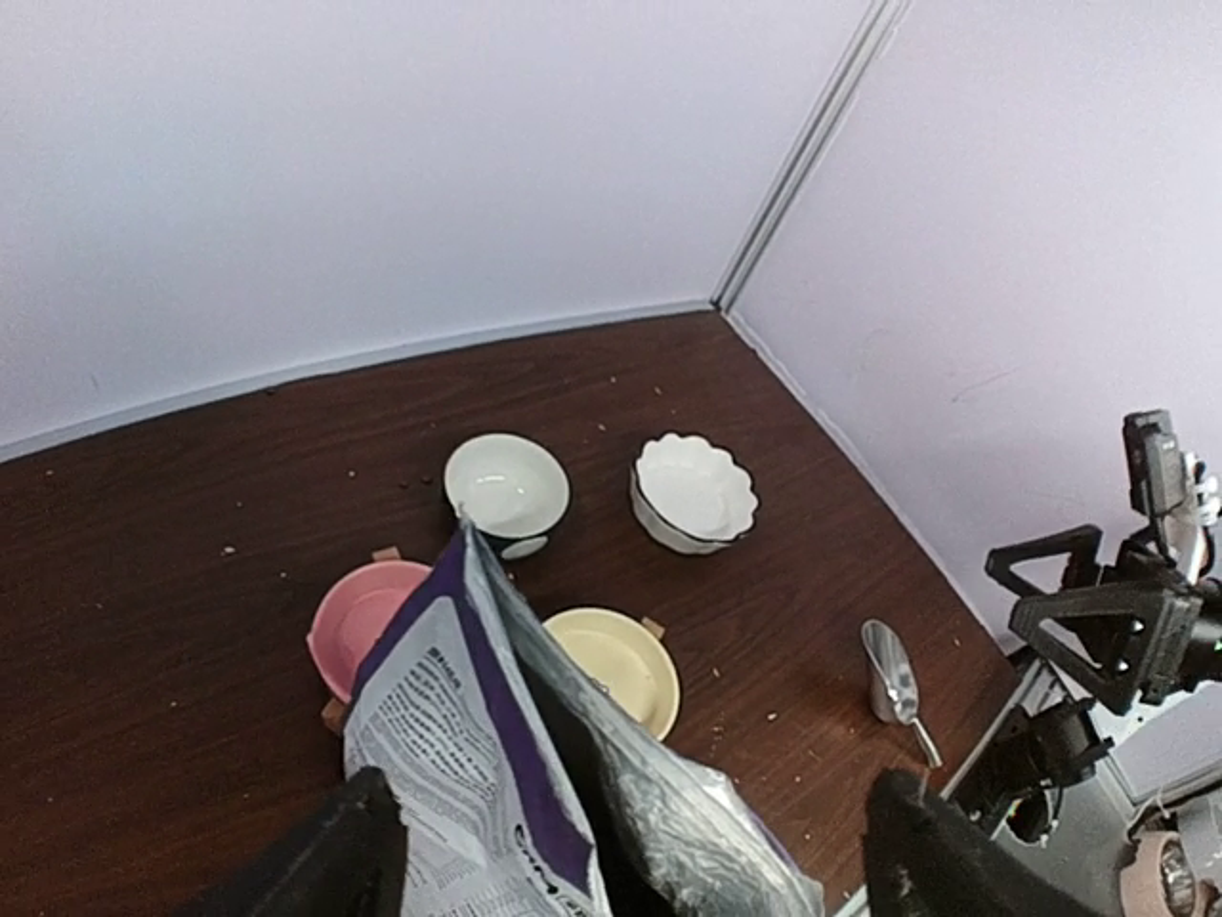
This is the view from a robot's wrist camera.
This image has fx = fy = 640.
Query: Give me the width of the scalloped white bowl near (694,497), please. (in inches) A rough figure will do.
Result: 5
Query: How do the scalloped white bowl near (694,497) and the pink cat-ear bowl near (354,612) compare, which is closer to the camera?
Result: pink cat-ear bowl
